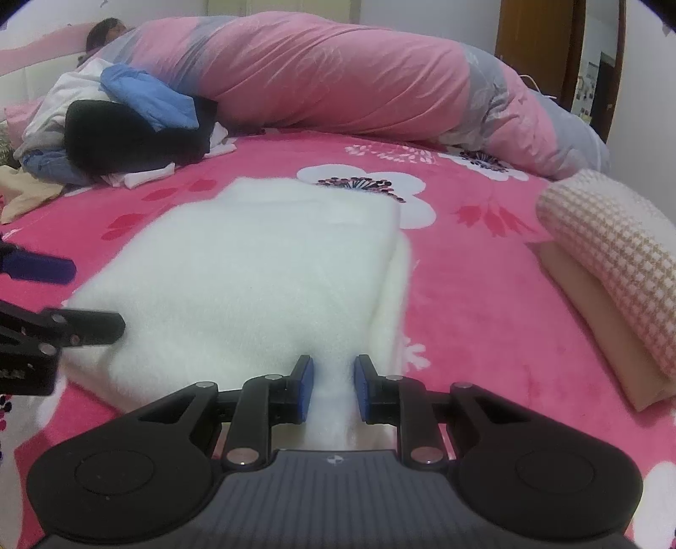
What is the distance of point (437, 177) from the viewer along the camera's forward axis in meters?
0.499

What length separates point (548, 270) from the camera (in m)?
0.315

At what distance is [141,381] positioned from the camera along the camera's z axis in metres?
0.117

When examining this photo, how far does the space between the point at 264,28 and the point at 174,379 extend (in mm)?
667

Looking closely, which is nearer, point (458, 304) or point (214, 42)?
point (458, 304)

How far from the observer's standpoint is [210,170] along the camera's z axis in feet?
1.566

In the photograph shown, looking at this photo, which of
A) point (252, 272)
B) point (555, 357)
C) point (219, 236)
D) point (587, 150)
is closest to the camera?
point (252, 272)

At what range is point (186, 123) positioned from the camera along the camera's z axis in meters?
0.529

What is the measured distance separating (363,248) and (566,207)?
9.93 inches

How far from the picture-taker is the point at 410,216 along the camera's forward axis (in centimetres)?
37.9

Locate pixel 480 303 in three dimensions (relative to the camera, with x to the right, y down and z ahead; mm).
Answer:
(130, 12, 260)

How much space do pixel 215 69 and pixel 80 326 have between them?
63.0cm

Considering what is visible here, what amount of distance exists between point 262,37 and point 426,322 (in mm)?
616

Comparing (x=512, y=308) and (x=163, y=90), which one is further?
(x=163, y=90)

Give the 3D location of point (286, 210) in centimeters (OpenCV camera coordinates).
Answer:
(-3.5, -5.7, 22.0)

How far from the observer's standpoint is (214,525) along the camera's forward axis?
0.035 meters

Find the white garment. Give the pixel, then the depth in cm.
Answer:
(254, 269), 16.0 cm

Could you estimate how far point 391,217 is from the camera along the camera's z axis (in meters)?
0.227
